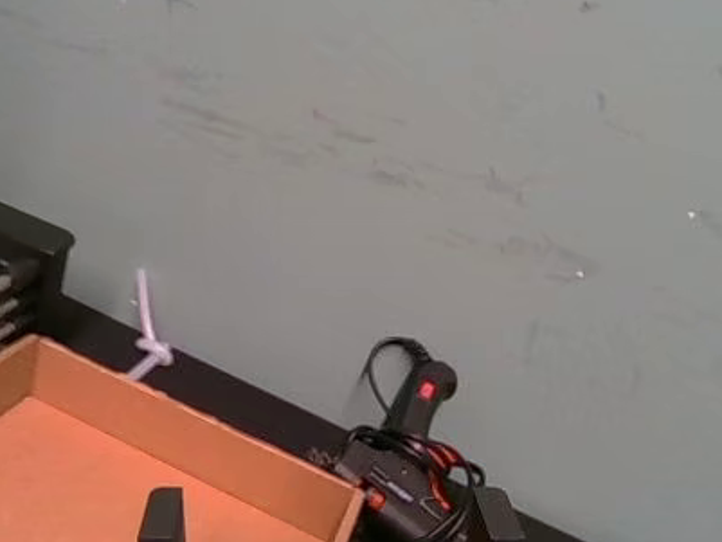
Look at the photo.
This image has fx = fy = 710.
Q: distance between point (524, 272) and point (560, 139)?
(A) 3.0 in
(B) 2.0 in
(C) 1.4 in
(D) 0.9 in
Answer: (A) 3.0 in
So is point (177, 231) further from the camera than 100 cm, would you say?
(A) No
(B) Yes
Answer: (A) No
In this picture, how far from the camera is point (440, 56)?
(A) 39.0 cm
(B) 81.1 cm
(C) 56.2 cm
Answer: (A) 39.0 cm
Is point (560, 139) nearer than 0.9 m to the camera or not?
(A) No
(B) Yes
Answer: (B) Yes
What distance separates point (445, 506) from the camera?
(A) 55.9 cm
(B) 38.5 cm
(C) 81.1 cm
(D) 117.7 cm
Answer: (B) 38.5 cm
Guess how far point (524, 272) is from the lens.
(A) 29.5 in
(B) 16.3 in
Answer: (B) 16.3 in
